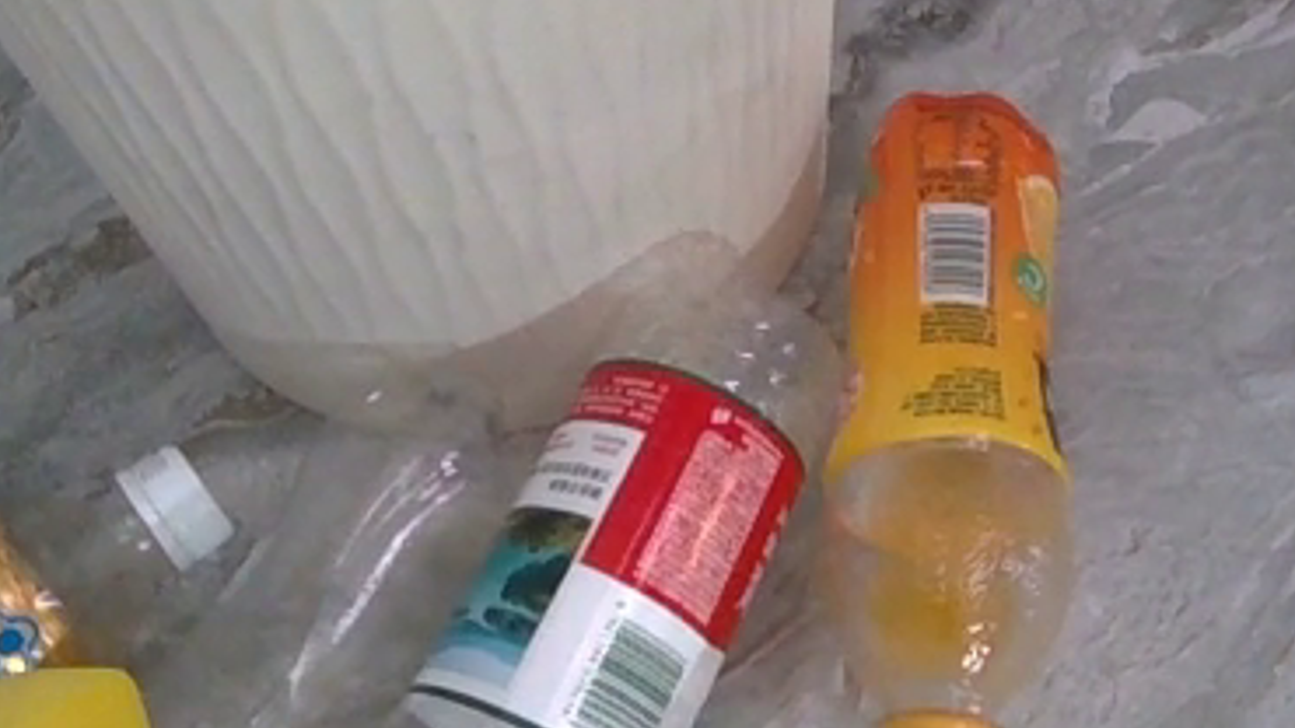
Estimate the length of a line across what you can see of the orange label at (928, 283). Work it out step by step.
True size ≈ 5.4 cm
Endpoints: (852, 283), (1051, 283)
Size in the image = 1051 - 852 = 199 px
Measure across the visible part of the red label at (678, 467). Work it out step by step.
True size ≈ 5.0 cm
Endpoints: (625, 583), (714, 389)
Size in the image = √((714 - 625)² + (583 - 389)²) = 213 px
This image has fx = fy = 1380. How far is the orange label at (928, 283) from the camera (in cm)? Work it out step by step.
Distance = focal length × true size / size in the image = 1380 × 5.4 / 199 = 37.4 cm
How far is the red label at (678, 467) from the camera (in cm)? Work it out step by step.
Distance = focal length × true size / size in the image = 1380 × 5.0 / 213 = 32.4 cm
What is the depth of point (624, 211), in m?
0.353
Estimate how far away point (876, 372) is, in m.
0.353
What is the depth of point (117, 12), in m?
0.280
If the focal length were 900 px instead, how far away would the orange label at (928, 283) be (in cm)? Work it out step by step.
Distance = focal length × true size / size in the image = 900 × 5.4 / 199 = 24.4 cm
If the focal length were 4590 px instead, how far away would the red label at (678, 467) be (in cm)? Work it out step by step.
Distance = focal length × true size / size in the image = 4590 × 5.0 / 213 = 107.7 cm
